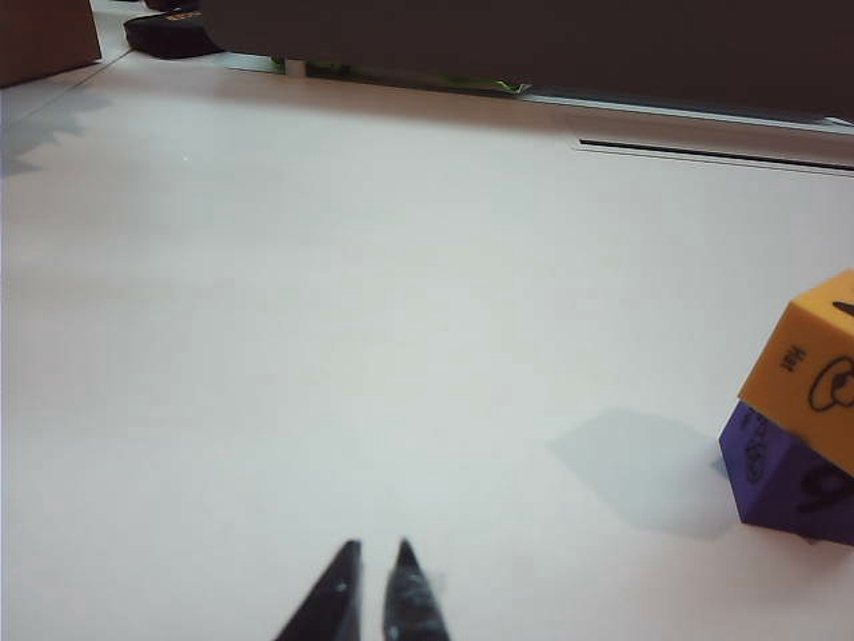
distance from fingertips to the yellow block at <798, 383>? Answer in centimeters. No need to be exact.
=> About 20 centimetres.
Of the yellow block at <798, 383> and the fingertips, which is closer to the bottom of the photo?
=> The fingertips.
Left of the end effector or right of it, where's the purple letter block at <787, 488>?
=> Right.
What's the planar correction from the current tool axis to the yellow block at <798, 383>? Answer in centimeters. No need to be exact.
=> 15 centimetres right, then 5 centimetres down.
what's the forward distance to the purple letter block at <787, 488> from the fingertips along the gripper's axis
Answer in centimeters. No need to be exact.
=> About 12 centimetres.
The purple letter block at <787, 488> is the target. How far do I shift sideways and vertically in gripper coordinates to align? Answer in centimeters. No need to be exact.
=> 15 centimetres right, then 10 centimetres down.
